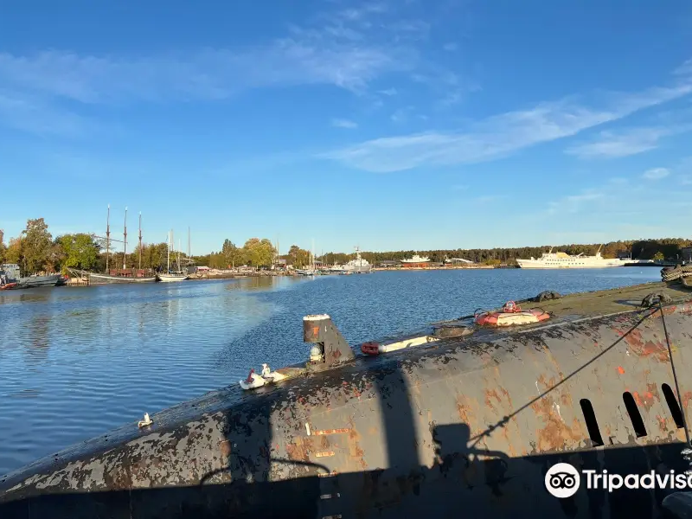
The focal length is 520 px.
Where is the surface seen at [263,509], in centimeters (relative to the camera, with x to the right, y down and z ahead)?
(-104, 315, 654)

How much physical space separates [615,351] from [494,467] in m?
3.26

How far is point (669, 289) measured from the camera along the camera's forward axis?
12364 mm

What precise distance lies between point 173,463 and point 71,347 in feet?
87.6

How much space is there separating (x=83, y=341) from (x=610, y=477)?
31520mm

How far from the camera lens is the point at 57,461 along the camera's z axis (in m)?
7.18

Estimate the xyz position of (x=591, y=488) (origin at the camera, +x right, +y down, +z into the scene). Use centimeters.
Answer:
(366, 342, 770)

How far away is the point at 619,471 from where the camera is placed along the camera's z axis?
7889 mm

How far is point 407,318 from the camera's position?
39.3 m

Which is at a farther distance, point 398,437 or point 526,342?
point 526,342

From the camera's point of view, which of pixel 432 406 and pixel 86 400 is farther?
pixel 86 400

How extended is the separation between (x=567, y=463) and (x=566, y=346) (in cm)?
201

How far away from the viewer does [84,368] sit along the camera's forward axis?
2380 cm

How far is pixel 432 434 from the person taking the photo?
7.37 m

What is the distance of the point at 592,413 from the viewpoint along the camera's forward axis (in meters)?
8.21

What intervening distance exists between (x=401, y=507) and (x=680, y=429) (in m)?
5.06

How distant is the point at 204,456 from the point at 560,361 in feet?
19.0

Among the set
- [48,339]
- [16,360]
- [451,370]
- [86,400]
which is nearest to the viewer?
[451,370]

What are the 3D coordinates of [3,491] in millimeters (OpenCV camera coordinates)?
(-4391, 2977, 6676)

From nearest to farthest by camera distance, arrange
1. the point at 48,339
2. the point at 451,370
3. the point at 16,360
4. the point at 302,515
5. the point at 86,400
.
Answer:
the point at 302,515 < the point at 451,370 < the point at 86,400 < the point at 16,360 < the point at 48,339

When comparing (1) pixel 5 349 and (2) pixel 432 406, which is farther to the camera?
(1) pixel 5 349

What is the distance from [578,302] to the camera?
12.6 meters

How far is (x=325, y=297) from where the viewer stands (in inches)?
2735
